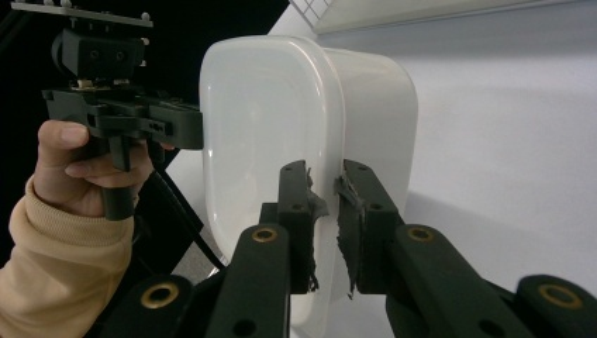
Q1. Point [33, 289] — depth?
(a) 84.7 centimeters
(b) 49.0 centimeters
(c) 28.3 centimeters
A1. c

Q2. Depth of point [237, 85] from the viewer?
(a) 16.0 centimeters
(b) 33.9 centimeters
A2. a

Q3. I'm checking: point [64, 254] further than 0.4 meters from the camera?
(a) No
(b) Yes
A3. a

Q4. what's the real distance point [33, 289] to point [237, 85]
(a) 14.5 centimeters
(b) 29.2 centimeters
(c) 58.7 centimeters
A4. b

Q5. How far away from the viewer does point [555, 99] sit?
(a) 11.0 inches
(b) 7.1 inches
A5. b

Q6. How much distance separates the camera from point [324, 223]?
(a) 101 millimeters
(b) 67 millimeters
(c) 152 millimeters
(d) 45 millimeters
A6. a

